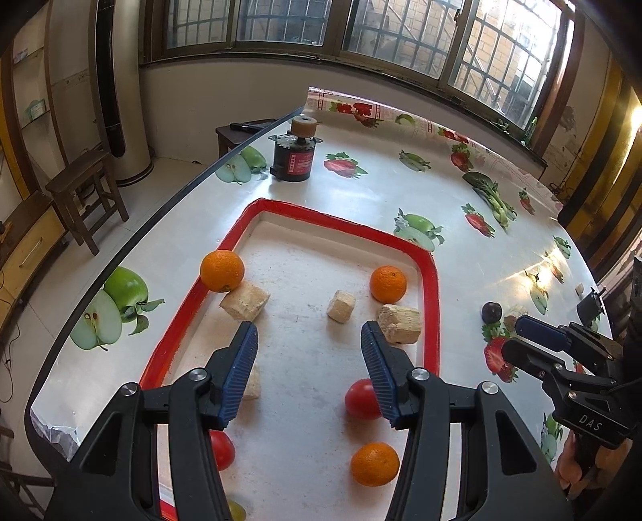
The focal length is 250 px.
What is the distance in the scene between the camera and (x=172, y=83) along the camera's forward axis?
117.6 cm

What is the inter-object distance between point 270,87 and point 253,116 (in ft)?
0.760

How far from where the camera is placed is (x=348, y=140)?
0.486 metres

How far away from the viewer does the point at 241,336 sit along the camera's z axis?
0.338 ft

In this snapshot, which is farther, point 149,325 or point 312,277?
point 312,277

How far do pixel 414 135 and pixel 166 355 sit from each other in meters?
0.641

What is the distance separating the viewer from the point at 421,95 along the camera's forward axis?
0.960m

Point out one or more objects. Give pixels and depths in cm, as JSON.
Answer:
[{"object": "red-rimmed tray", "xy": [429, 280], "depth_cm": 23.9}]

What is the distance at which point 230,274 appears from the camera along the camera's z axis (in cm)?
18.0

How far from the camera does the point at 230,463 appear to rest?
0.383 feet

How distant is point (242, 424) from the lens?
0.147 m

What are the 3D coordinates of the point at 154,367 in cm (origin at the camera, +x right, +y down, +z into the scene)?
(-10.8, 7.4, 13.8)

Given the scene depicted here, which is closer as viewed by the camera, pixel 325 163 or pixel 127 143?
pixel 325 163

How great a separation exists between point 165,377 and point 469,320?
0.308 m

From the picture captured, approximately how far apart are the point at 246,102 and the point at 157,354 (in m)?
1.546

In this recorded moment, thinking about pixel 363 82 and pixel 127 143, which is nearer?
pixel 363 82

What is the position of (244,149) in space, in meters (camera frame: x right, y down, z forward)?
(-0.095, -0.169, 0.333)

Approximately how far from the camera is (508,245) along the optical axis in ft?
1.159
